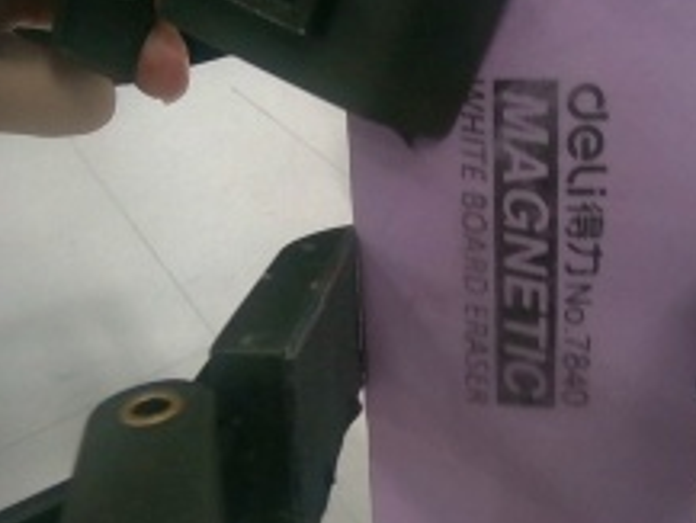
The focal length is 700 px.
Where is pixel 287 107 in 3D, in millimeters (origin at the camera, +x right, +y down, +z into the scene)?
(-33, -88, 407)

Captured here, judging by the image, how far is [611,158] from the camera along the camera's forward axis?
7.8 cm

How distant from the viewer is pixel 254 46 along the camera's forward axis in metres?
0.09

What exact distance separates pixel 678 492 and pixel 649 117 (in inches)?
1.89

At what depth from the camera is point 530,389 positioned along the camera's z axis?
8.6 cm

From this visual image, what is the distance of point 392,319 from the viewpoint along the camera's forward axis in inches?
3.53

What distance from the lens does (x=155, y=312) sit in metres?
0.28

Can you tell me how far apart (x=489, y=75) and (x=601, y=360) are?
3.7cm

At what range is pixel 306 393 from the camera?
7.2cm

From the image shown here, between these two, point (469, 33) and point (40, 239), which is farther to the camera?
point (40, 239)

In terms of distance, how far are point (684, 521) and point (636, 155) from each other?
1.89 inches

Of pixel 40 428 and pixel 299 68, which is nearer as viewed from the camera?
pixel 299 68

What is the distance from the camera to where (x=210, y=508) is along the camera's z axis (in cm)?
5.5

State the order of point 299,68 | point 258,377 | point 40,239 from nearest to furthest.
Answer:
point 258,377, point 299,68, point 40,239

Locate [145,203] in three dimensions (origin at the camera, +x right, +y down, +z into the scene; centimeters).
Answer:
(-9.0, -2.7, 34.0)

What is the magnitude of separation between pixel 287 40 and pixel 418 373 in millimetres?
45

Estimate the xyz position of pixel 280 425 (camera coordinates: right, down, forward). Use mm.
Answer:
(-6, 16, 69)

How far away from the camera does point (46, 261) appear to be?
312mm

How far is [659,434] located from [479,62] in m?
0.05

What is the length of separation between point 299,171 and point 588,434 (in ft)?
0.91

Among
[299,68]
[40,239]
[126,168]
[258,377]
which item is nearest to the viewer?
[258,377]

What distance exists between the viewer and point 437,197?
3.31 inches

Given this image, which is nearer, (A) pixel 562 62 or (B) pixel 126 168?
(A) pixel 562 62
